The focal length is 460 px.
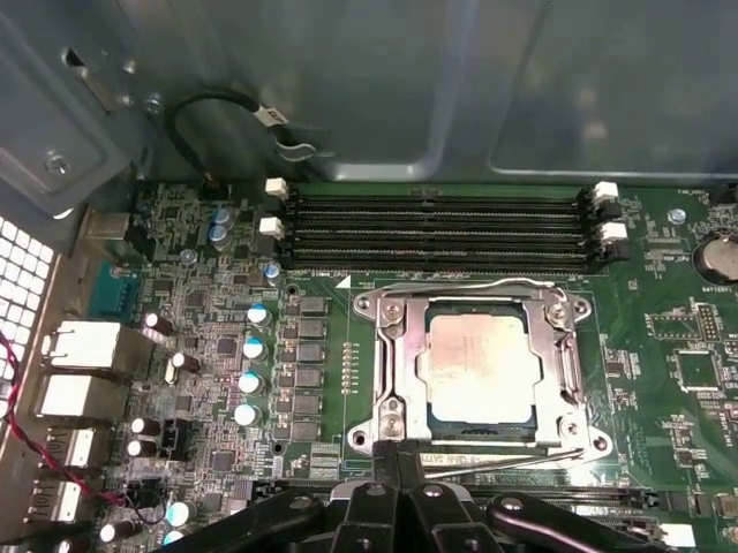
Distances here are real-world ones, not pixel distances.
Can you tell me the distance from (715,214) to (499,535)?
197 mm

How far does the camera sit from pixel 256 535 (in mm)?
95

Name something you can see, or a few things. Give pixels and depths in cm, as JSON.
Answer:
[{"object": "cpu", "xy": [480, 366], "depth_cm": 18.4}, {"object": "green motherboard", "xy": [208, 345], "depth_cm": 19.7}, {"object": "thin latch lever", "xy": [526, 461], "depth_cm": 17.6}]

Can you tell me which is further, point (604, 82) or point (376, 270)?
point (376, 270)

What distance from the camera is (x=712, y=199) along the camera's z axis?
219 millimetres

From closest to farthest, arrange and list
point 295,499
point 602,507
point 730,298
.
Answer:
point 295,499 → point 602,507 → point 730,298

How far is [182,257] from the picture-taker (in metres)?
0.21

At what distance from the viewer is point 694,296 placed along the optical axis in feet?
0.66

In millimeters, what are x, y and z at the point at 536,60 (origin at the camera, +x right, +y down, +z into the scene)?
(59, -78, 158)

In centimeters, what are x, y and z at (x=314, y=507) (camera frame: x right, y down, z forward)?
(-1.2, 5.2, 10.6)

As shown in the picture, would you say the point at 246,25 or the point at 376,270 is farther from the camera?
the point at 376,270

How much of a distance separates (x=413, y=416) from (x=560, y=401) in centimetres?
5.9

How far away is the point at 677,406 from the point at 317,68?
0.637 feet

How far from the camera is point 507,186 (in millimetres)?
223

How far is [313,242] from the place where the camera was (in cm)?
20.9

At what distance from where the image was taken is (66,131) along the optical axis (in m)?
0.14

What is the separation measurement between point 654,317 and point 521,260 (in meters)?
0.06

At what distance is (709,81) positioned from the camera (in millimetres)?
164
